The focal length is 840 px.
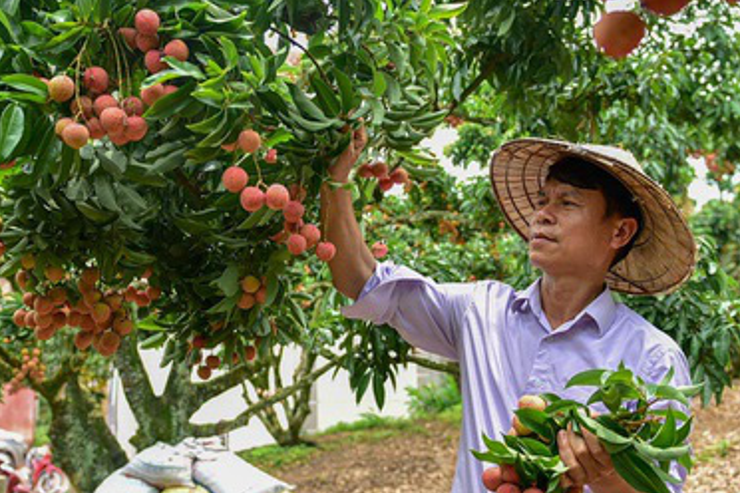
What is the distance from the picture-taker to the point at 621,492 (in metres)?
1.59

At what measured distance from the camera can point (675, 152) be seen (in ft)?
18.4

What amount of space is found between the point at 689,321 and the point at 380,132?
220 centimetres

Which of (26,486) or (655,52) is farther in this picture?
(26,486)

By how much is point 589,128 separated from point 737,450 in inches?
152

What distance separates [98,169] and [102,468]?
216 inches

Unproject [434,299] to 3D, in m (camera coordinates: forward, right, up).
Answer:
(2.22, 0.17, -0.14)

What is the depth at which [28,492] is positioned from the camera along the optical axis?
1127cm

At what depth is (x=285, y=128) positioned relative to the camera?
171cm

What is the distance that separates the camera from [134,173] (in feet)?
5.30

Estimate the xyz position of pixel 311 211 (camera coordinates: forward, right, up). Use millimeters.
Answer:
(2093, -148, 88)

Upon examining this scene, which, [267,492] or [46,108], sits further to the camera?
[267,492]

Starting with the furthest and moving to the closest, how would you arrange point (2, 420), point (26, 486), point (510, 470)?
1. point (2, 420)
2. point (26, 486)
3. point (510, 470)

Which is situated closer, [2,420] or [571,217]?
[571,217]

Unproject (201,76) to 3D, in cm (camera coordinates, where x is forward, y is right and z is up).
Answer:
(153, -31, 32)

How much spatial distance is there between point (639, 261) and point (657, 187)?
1.28 ft

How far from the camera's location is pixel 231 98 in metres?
1.56

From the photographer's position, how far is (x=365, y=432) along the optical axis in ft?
40.1

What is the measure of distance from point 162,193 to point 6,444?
14.8 meters

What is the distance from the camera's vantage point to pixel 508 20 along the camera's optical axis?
304 cm

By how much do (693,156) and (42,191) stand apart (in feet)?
24.3

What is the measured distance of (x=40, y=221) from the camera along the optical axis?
1.81 m

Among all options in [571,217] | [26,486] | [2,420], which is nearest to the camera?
[571,217]
